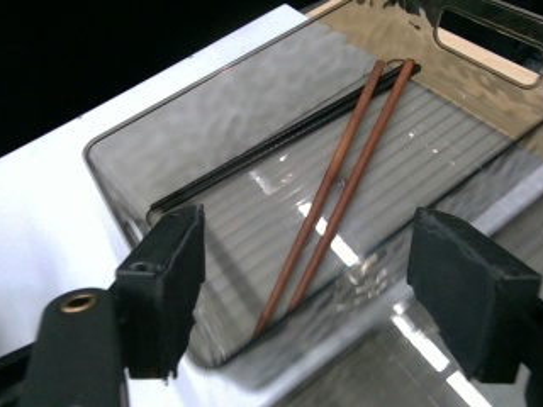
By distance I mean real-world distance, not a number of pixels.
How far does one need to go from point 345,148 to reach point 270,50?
8.6 cm

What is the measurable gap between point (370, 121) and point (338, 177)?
0.059 meters

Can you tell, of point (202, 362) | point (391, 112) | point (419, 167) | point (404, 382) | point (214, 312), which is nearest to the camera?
point (202, 362)

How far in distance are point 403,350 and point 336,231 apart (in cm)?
8.0

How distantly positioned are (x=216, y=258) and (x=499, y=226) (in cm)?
17.8

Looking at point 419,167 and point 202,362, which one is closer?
point 202,362

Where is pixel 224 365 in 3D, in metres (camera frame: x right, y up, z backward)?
(-0.017, -0.059, -0.134)

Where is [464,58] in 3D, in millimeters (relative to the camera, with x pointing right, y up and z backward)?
(142, 107, -270)

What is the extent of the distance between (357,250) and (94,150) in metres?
0.170

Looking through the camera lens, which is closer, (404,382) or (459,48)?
(404,382)

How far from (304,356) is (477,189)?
124 millimetres

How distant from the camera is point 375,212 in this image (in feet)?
0.801

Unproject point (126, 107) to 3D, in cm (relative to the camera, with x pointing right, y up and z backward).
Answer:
(-13.9, 9.2, -35.3)

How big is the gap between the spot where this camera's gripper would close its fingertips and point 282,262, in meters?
0.128

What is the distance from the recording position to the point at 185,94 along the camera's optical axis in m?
0.232

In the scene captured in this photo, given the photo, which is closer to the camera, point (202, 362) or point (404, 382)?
point (202, 362)

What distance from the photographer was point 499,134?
0.261 metres

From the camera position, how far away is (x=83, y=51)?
446 millimetres

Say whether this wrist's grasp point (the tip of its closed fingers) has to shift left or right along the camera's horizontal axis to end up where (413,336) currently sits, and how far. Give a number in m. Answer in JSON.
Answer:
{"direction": "right", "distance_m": 0.068}

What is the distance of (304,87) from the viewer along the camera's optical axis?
0.287m

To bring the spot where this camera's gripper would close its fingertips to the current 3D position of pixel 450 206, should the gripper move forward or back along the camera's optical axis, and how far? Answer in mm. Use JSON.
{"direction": "forward", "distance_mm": 57}

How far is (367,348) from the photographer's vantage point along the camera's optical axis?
0.654 ft

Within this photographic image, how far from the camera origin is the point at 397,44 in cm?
30.8

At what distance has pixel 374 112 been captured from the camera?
292 mm

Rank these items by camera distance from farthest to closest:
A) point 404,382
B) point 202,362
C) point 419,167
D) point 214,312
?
point 419,167 → point 214,312 → point 404,382 → point 202,362

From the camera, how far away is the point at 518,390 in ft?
0.580

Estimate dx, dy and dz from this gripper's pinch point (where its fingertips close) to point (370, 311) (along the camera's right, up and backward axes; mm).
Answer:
(47, -54, -95)
